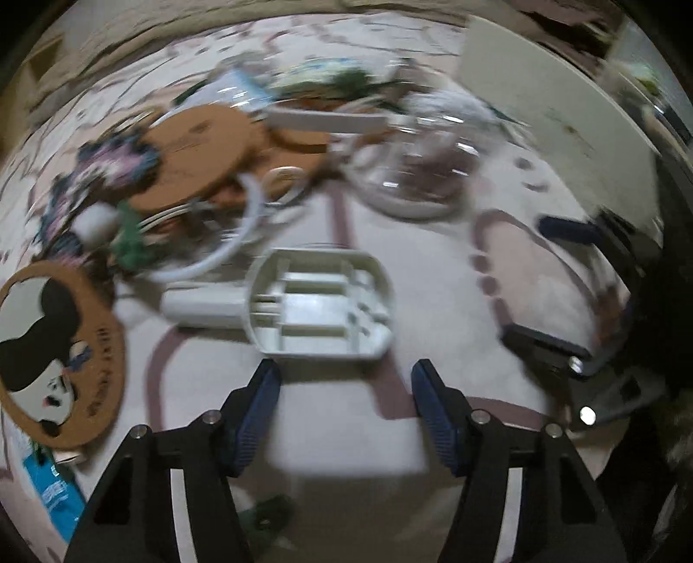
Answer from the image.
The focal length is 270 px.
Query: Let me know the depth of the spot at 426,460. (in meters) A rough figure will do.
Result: roughly 0.11 m
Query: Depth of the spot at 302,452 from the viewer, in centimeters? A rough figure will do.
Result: roughly 11 cm
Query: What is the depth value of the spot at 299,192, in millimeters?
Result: roughly 163 mm
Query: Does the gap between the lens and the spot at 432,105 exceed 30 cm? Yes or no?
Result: no
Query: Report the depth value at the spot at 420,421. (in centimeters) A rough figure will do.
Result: roughly 12 cm
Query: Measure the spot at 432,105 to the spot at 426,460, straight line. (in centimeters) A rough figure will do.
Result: roughly 24 cm
